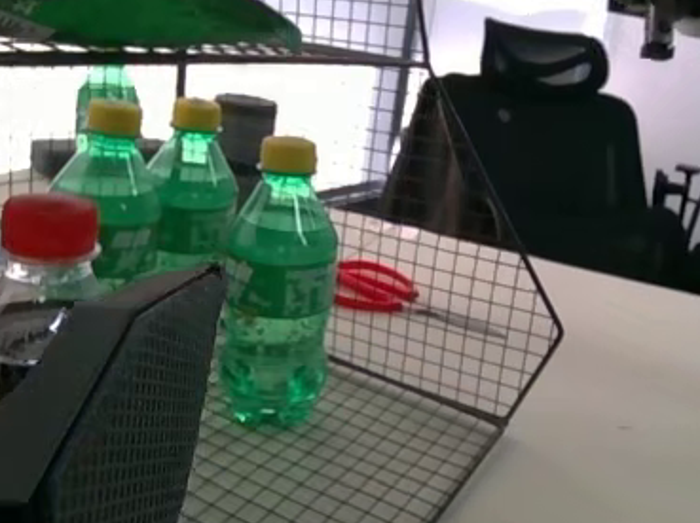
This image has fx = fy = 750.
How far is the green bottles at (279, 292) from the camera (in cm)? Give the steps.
Actual size ≈ 15.7 cm
Opposite edges: (273, 426), (287, 136)
Size in the image = √((287 - 273)² + (426 - 136)²) = 290 px
Distance from the camera = focal length · actual size / size in the image = 750 · 15.7 / 290 = 40.6 cm
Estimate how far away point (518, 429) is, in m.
0.455
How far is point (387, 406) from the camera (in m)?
0.458
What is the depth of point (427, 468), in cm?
39.9
